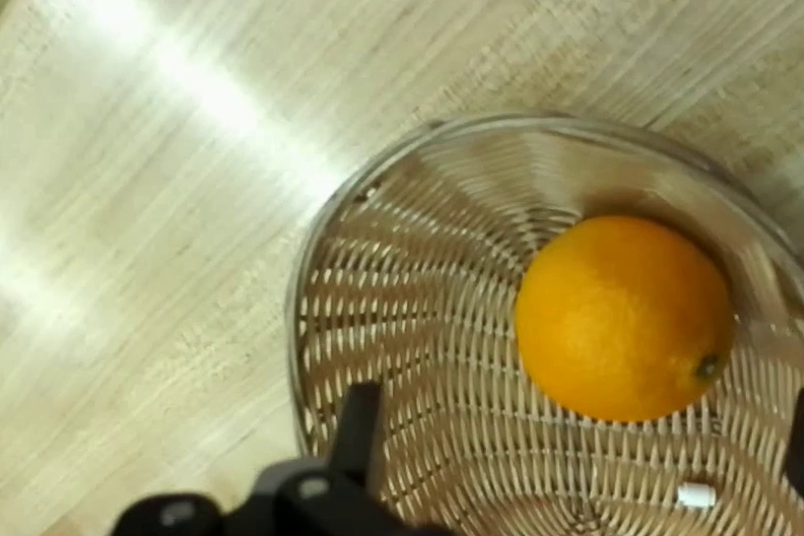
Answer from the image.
[INFO] deeper object, the brown basket seen at (x=543, y=480) vs the orange fruit seen at (x=624, y=315): The brown basket
[INFO] true width of the orange fruit seen at (x=624, y=315): 2.3 in
